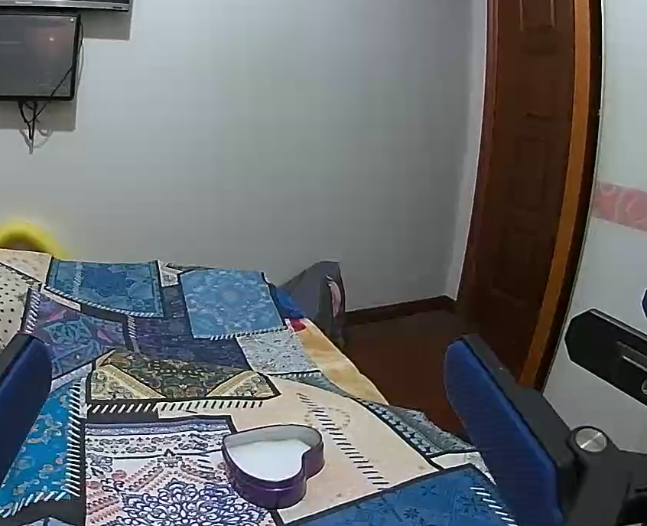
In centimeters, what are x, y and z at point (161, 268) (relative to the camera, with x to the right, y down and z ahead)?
(-37.8, 1.7, 106.3)

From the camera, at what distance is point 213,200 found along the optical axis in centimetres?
172.2

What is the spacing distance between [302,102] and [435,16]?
0.881 meters

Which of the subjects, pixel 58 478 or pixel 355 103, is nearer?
pixel 58 478

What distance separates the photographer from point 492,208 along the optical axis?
224.5 cm

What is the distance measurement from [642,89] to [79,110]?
5.718ft

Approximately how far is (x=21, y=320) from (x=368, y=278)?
5.701 ft

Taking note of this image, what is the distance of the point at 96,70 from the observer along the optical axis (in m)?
1.356

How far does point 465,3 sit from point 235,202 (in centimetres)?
158.8

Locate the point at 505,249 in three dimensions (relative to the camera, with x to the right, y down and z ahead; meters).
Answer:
(0.895, -0.048, 2.195)

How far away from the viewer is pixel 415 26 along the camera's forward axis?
1.981 m

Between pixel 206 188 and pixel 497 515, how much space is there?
5.043 ft

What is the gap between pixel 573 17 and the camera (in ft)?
5.479

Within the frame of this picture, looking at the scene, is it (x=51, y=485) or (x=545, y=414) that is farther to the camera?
(x=51, y=485)

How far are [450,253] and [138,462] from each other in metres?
2.274

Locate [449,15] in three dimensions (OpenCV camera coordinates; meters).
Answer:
(0.675, -1.200, 2.072)

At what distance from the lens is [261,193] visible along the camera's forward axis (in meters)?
1.817

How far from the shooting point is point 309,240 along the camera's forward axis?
2.001m

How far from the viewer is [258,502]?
0.393 meters

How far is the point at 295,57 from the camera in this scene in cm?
172.0

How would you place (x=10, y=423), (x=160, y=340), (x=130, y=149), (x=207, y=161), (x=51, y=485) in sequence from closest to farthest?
(x=10, y=423) < (x=51, y=485) < (x=160, y=340) < (x=130, y=149) < (x=207, y=161)

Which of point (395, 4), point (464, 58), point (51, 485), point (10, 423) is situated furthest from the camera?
point (464, 58)

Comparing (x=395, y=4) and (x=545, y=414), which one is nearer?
(x=545, y=414)
